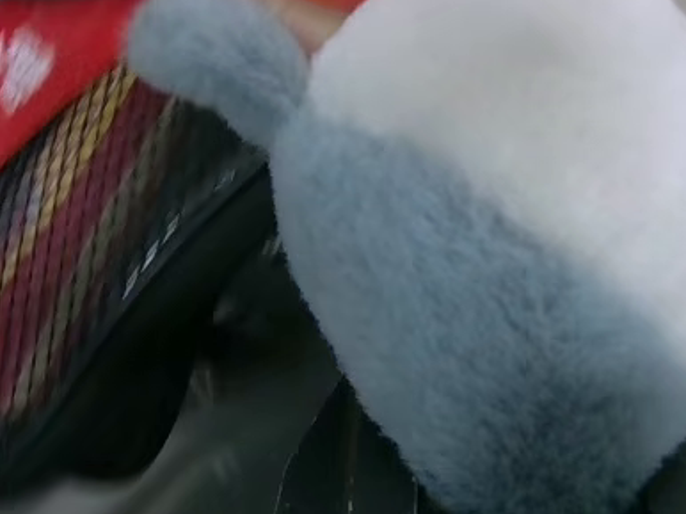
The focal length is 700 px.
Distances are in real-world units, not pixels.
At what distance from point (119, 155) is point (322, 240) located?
116mm

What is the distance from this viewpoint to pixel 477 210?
5.7 centimetres

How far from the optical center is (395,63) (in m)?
0.063

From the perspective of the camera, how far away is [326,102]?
0.065m

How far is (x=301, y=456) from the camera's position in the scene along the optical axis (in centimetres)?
6.9

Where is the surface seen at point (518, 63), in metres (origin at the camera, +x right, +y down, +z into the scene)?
(0.015, -0.017, 0.060)

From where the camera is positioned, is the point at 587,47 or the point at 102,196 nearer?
the point at 587,47

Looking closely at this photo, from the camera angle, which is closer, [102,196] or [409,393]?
[409,393]

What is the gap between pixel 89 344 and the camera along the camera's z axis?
16.5 centimetres

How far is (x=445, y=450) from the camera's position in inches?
2.35

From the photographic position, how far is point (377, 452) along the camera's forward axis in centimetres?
6.5

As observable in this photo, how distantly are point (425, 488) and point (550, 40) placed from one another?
0.135 feet

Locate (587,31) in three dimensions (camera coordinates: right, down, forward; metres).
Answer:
(0.022, -0.020, 0.061)

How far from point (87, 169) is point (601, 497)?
144 mm

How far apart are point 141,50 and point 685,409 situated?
60 mm

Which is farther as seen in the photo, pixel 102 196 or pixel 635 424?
pixel 102 196

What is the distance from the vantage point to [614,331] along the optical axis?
0.181 ft

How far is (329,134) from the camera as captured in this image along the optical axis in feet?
0.208

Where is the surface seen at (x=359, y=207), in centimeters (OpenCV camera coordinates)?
(0.2, -0.4, 6.1)

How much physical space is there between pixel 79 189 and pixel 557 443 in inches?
5.63
